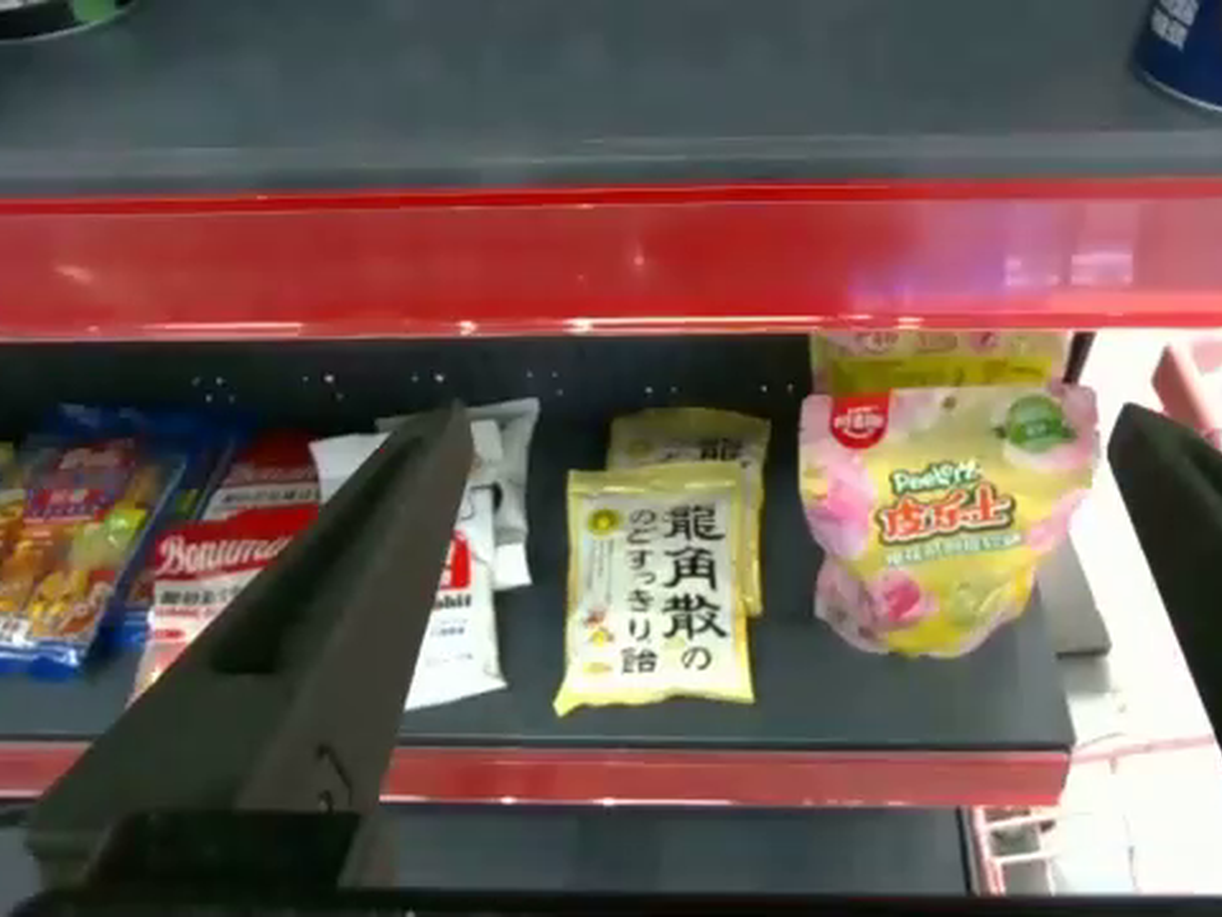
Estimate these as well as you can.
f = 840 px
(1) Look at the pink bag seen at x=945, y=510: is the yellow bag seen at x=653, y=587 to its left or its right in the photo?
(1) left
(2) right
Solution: (1) left
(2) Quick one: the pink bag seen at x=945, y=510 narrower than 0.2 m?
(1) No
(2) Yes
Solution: (2) Yes
